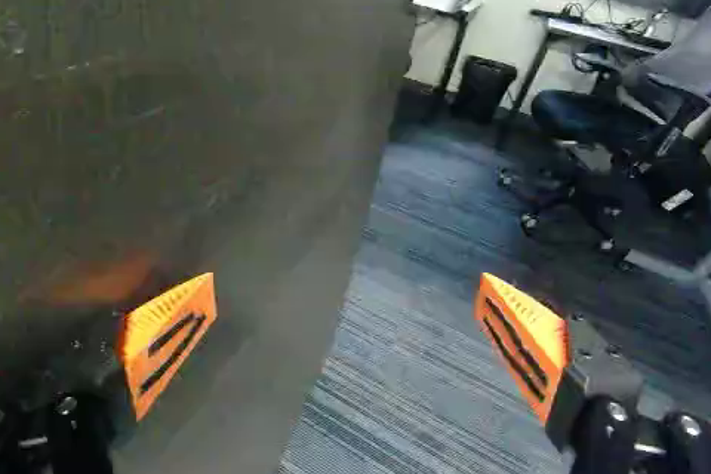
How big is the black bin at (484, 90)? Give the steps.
Real size ≈ 31.6 cm
Edge pixels: (460, 82), (503, 96)
Apparent size = √((503 − 460)² + (96 − 82)²) = 45 px
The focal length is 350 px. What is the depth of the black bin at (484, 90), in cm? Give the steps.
Distance from the camera = focal length × real size ÷ apparent size = 350 × 31.6 ÷ 45 = 245.8 cm
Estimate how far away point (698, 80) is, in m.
1.33
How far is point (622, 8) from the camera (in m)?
2.13
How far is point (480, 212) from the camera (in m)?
1.75
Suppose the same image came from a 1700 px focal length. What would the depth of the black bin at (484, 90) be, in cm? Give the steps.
Distance from the camera = focal length × real size ÷ apparent size = 1700 × 31.6 ÷ 45 = 1193.8 cm
